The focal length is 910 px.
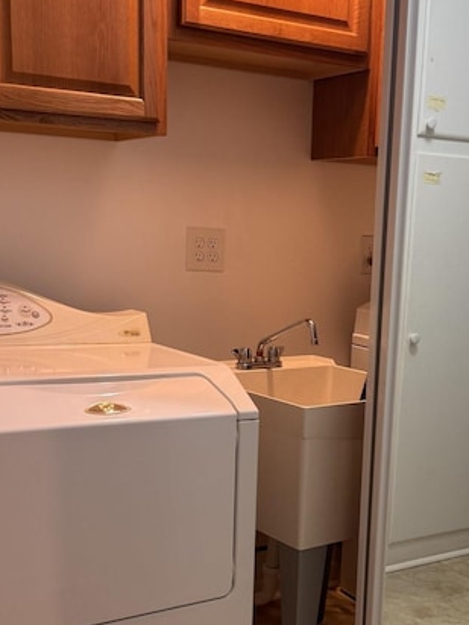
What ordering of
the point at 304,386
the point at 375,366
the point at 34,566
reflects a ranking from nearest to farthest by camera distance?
1. the point at 34,566
2. the point at 375,366
3. the point at 304,386

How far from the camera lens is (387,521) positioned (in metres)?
2.09

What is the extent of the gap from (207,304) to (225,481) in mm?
948

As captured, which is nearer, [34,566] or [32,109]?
[34,566]

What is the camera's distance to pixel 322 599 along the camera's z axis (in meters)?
2.37

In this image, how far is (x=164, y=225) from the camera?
2677mm

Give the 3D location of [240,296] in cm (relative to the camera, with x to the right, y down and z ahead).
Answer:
(2, -4, 281)

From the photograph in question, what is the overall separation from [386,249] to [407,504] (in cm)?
65

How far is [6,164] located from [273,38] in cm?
75

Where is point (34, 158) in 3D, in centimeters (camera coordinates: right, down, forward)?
(-51, -39, 249)

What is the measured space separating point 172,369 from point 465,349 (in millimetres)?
742

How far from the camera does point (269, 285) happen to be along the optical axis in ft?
9.37

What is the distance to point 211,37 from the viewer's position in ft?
7.82

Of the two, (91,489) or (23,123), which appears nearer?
(91,489)

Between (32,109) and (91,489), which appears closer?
(91,489)

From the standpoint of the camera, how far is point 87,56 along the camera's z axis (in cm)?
216

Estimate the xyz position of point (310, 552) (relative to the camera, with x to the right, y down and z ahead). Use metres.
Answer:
(0.18, 0.59, 2.15)

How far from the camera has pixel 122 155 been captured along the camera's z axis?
2.60 meters

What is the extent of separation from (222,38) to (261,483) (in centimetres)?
112

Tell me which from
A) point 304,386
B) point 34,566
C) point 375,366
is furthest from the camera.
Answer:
point 304,386

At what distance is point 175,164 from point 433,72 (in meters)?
0.88

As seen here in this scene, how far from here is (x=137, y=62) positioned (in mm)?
2216

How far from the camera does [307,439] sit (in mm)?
2121
